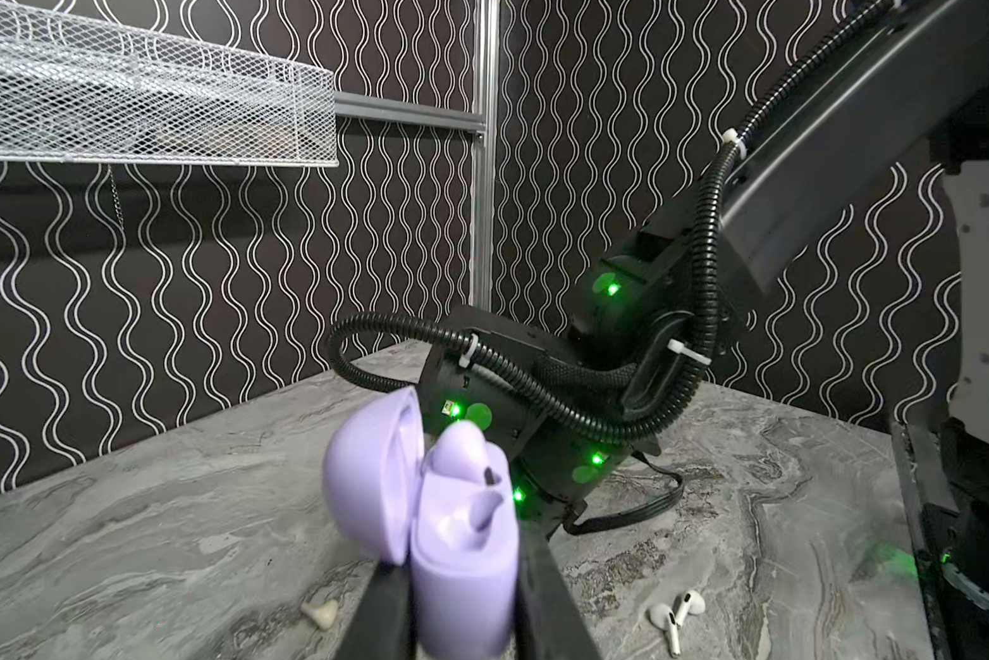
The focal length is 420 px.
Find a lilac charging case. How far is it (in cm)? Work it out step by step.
Position in the image: (427, 510)
Opposite edges: (389, 562), (509, 476)
Size in pixels = √((509 − 389)² + (562 − 476)²) = 148 px
True size ≈ 2.9 cm
Depth = focal length × true size / size in pixels = 420 × 2.9 / 148 = 8.2 cm
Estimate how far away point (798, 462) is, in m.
0.507
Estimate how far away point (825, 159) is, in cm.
21.3
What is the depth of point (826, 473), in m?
0.487
